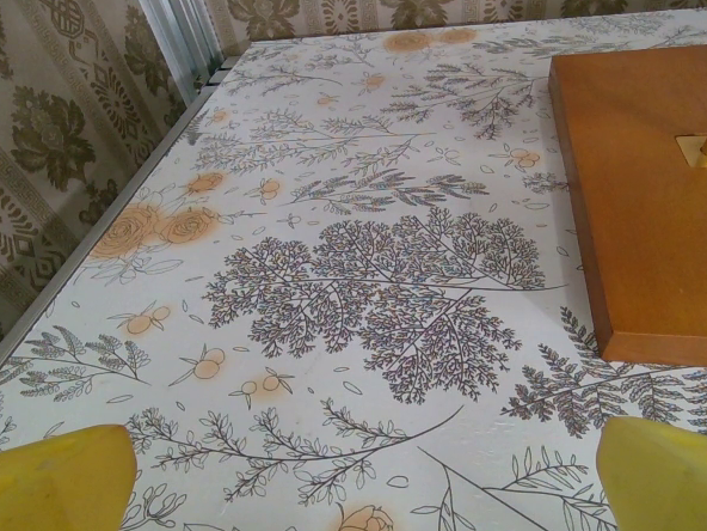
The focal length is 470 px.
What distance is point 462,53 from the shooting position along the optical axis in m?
0.356

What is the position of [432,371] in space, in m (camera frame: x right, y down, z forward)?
(0.031, 0.041, 0.178)

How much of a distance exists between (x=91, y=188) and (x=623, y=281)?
14.25 inches

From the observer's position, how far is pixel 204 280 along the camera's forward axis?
232 mm

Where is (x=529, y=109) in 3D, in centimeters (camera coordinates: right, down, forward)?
(11.0, -9.7, 29.0)

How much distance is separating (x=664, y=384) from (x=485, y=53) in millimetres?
276

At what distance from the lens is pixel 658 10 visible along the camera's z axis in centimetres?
36.8

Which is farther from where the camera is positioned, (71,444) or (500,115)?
(500,115)

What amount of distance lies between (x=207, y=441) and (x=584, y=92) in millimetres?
261

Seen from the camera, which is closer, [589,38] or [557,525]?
[557,525]

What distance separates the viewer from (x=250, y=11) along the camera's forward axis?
17.12 inches

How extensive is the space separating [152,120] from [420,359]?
35.6 cm

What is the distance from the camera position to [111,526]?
0.087m

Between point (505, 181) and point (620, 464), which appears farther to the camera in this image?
point (505, 181)

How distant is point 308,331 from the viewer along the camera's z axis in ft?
0.659

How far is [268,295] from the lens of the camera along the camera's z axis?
0.218 m

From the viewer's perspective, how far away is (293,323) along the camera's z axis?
0.674 ft

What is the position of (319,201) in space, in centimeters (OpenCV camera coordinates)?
(-1.9, -3.6, 26.1)

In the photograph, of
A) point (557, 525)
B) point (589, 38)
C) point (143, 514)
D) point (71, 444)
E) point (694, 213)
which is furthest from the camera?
point (589, 38)

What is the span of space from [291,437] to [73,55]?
0.328 m

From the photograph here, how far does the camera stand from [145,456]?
0.567ft

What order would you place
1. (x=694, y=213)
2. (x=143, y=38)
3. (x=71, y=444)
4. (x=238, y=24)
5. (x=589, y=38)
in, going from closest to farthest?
(x=71, y=444)
(x=694, y=213)
(x=589, y=38)
(x=143, y=38)
(x=238, y=24)

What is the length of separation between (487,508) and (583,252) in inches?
4.56
